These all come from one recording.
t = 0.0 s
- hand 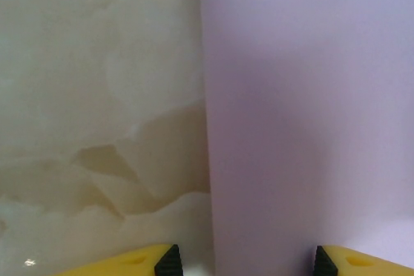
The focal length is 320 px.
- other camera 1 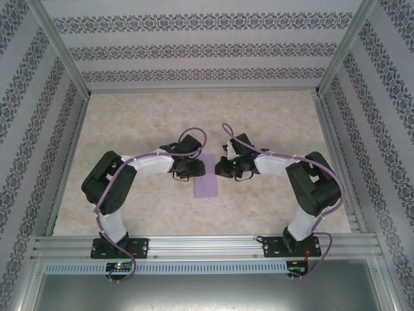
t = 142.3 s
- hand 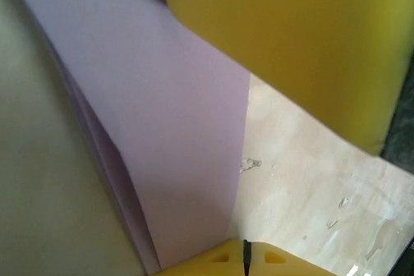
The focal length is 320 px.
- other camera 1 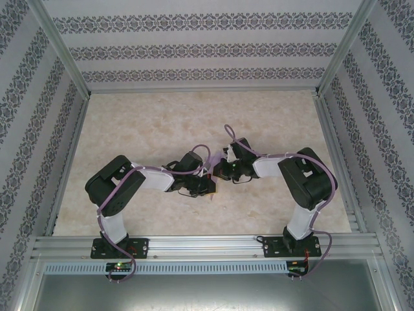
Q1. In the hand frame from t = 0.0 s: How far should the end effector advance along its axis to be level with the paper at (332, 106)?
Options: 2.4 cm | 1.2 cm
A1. 2.4 cm

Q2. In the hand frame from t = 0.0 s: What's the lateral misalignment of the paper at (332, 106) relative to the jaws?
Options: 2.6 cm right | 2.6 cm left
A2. 2.6 cm right

